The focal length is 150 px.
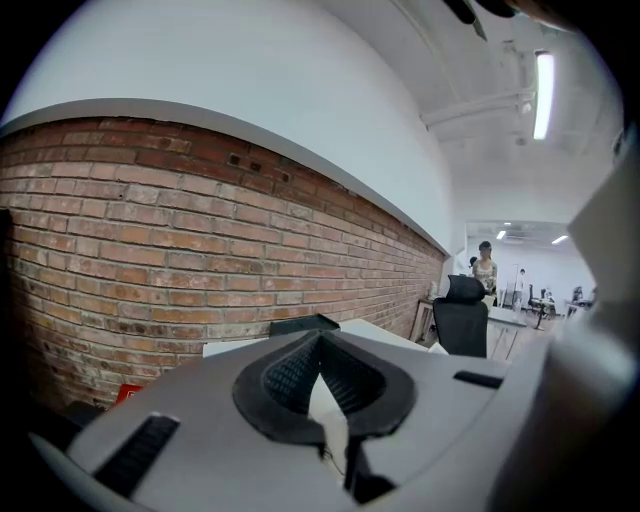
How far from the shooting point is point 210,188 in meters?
0.392

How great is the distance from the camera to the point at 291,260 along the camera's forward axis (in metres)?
0.582

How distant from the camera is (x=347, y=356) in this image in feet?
0.231

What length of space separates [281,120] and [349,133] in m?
0.310

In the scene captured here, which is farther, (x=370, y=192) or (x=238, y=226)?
(x=370, y=192)

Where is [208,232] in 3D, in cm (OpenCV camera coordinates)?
(-34.6, -7.2, 40.4)

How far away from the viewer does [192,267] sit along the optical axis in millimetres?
382

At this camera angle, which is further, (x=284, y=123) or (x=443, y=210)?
(x=443, y=210)

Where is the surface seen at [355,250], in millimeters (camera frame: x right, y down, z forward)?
(191, -28, 800)

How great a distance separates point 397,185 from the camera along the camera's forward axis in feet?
2.544

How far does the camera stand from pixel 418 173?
996 mm

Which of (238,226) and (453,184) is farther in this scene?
(453,184)

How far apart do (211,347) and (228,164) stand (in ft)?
2.011

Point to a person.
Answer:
[487, 268]

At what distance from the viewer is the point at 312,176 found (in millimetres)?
605

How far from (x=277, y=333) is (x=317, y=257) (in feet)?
1.127

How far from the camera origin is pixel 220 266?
1.421 ft

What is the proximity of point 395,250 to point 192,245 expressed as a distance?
1185 mm
